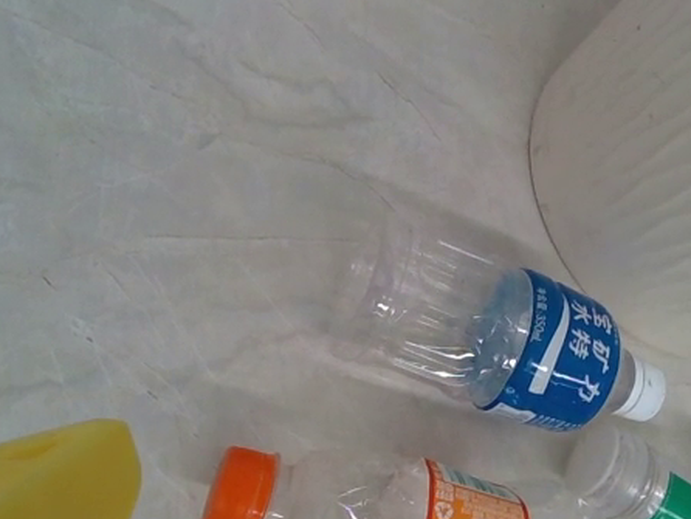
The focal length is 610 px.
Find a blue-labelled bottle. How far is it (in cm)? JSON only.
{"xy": [508, 340], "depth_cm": 25.2}
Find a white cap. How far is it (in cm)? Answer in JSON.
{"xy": [646, 398], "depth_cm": 28.7}
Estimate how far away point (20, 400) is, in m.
0.219
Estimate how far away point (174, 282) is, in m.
0.255
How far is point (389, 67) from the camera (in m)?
0.341
